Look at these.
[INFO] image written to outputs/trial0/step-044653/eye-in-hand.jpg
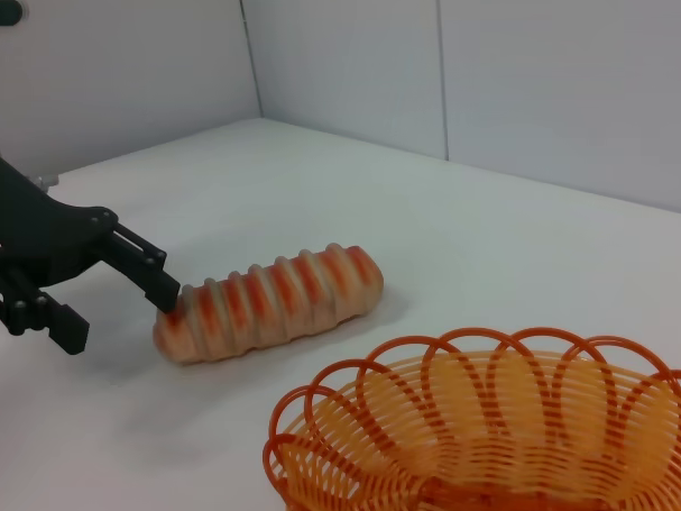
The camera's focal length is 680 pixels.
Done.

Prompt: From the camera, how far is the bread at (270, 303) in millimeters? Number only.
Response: 412

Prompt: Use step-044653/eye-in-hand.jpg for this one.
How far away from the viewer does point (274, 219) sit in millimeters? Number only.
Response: 637

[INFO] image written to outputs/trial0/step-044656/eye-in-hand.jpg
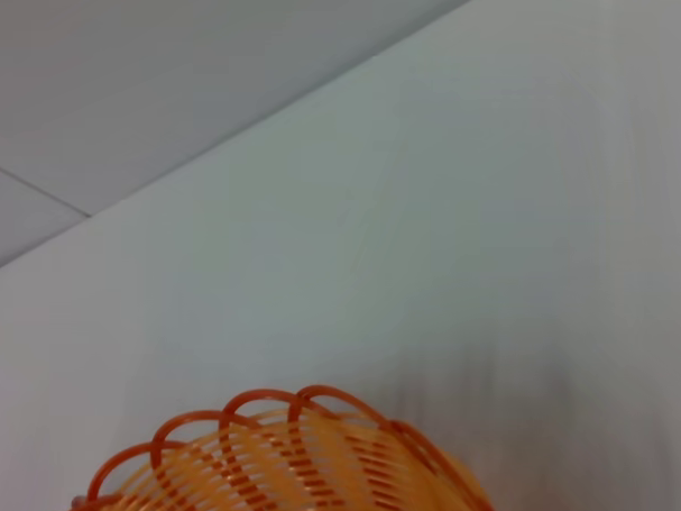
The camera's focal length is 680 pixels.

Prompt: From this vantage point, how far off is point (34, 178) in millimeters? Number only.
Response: 505

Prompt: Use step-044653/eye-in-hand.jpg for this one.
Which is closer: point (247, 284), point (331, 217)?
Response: point (247, 284)

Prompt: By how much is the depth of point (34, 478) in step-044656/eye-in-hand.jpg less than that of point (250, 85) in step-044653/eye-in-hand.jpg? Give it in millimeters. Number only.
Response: 614

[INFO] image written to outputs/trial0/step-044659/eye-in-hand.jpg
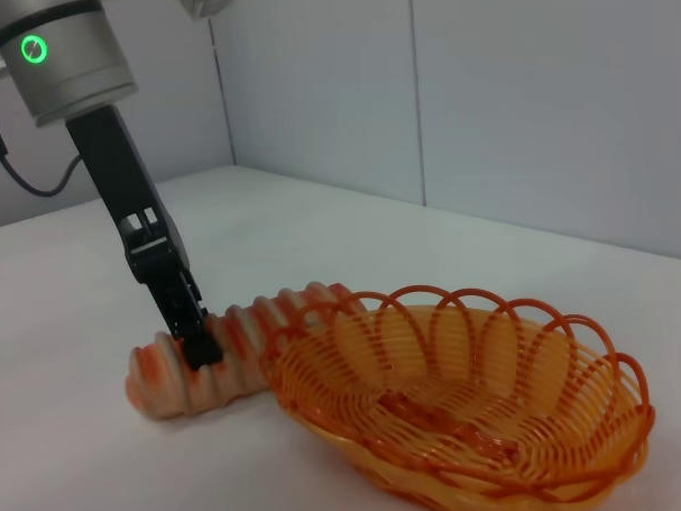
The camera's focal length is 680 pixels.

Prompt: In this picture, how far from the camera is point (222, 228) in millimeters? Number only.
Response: 724

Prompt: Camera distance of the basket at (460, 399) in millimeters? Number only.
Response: 356

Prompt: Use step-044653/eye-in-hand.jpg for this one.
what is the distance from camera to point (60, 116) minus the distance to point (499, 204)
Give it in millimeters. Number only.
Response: 313

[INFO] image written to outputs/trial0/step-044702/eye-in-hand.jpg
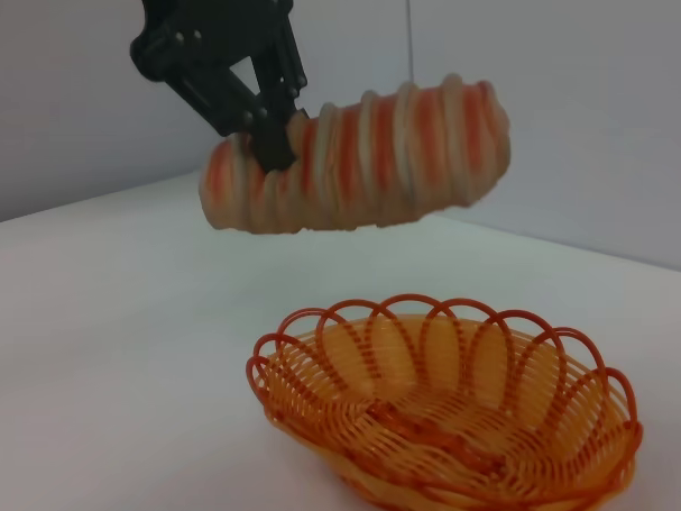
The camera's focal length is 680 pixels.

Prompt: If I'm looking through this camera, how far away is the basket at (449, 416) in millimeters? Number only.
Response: 348

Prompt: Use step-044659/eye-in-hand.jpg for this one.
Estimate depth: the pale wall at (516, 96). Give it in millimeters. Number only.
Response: 569

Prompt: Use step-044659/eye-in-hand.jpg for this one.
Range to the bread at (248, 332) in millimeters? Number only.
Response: 394

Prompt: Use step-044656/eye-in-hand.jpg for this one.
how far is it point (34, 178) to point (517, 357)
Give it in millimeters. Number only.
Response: 405

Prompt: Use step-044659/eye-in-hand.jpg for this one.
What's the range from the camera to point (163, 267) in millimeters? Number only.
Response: 367

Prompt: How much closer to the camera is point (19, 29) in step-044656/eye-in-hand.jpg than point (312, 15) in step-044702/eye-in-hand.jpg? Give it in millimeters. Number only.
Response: 379

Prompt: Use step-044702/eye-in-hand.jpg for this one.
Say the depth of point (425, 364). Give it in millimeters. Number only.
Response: 377

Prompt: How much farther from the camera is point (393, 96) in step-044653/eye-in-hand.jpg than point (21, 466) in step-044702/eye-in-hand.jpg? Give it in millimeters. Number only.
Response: 393

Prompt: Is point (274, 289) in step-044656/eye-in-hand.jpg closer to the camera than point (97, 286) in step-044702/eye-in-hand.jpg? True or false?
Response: True.

